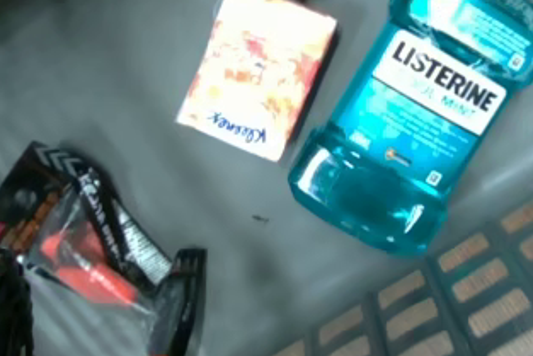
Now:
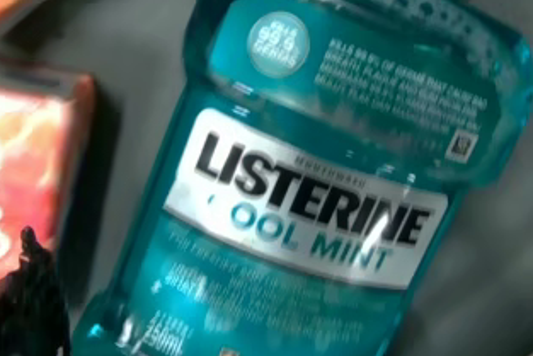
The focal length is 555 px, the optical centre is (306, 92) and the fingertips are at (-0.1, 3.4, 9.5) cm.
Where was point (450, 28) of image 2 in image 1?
[517, 5]
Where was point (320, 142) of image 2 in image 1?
[453, 50]
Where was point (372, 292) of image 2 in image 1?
[463, 131]
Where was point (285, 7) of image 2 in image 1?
out of view
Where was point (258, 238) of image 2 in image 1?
[416, 93]
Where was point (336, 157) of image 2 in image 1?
[459, 58]
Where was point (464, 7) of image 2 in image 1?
out of view
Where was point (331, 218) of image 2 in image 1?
[451, 87]
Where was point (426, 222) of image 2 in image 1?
[494, 100]
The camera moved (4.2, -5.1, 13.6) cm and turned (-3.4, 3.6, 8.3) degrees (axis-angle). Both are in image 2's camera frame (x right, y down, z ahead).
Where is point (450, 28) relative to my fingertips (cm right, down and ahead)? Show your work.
In image 1: (517, 5)
Lens distortion: small
With the camera's turn undone = (517, 5) rotated by (3.4, -3.6, -8.3) degrees = (464, -54)
Shift in y = -54 - 28 = -82 px
Pixels from centre = -54 - 92 = -146 px
Depth = (focal length * move down - pixels from centre * move ahead) / shift = (555 * (-5.1) - (-146) * 13.6) / (-82) = (-2830.5 - (-1985.6)) / (-82) = -844.9 / (-82) = 10.3 cm
Right of the camera = (x - centre x) * depth / focal length = (450 - 306) * 10.3 / 555 = 2.7 cm
Down from the camera = (y - centre y) * depth / focal length = (28 - 92) * 10.3 / 555 = -1.2 cm
Offset = (right, down, depth) - fingertips = (2.7, -1.2, 10.3) - (-0.1, 3.4, 9.5) = (2.8, -4.6, 0.8) cm
Between the fingers? no
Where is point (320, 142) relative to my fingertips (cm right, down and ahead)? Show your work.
In image 1: (453, 50)
Lens distortion: small
With the camera's turn undone = (453, 50) rotated by (3.4, -3.6, -8.3) degrees = (407, -1)
Shift in y = -1 - 142 = -143 px
Pixels from centre = -1 - 92 = -93 px
Depth = (focal length * move down - pixels from centre * move ahead) / shift = (555 * (-5.1) - (-93) * 13.6) / (-143) = (-2830.5 - (-1264.8)) / (-143) = -1565.7 / (-143) = 10.9 cm
Right of the camera = (x - centre x) * depth / focal length = (320 - 306) * 10.9 / 555 = 0.3 cm
Down from the camera = (y - centre y) * depth / focal length = (142 - 92) * 10.9 / 555 = 1.0 cm
Offset = (right, down, depth) - fingertips = (0.3, 1.0, 10.9) - (-0.1, 3.4, 9.5) = (0.4, -2.4, 1.4) cm
Between the fingers? no
